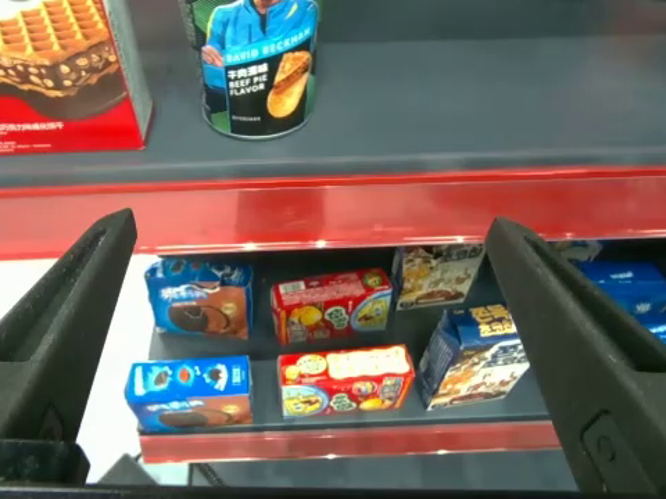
- Longest side of the waffle box at (340, 381) — how long?
(A) 142mm
(B) 291mm
- (A) 142mm
- Nearer to camera: the waffle box at (340, 381), or the red shelf lip at (605, 201)?
(A) the red shelf lip
(B) the waffle box
- (A) the red shelf lip
